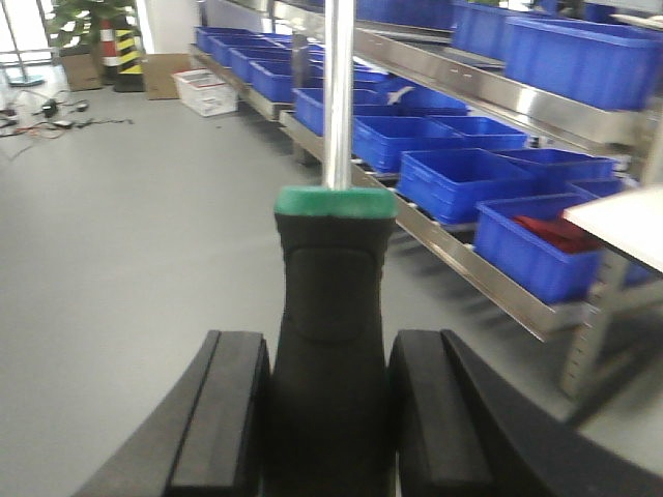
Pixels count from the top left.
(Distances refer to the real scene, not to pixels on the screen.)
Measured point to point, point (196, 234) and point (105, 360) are 0.80 meters apart.
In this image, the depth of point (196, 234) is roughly 2.36 meters.
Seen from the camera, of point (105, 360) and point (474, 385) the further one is point (105, 360).
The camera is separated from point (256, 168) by 3.00 meters.
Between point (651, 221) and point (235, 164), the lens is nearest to point (651, 221).
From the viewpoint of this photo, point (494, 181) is 1.77 meters away.
